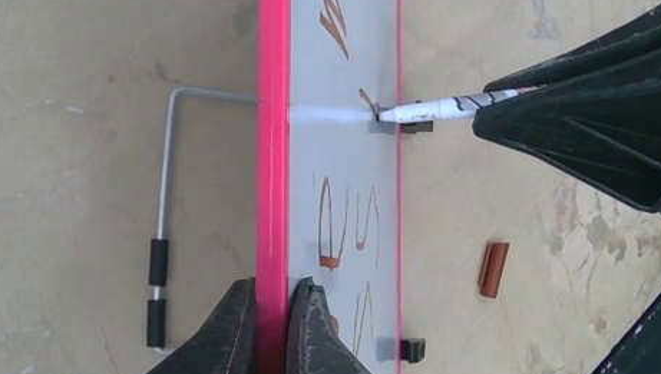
Query: How far does point (501, 212) lie from the point of view of this shot? In centimeters, please. Number only.
Result: 46.1
Query: the depth at point (317, 168)? In centimeters, please. Number only.
Result: 15.9
Query: Distance, point (413, 136) to point (564, 68)? In centimeters, please. Number only.
Result: 18.3
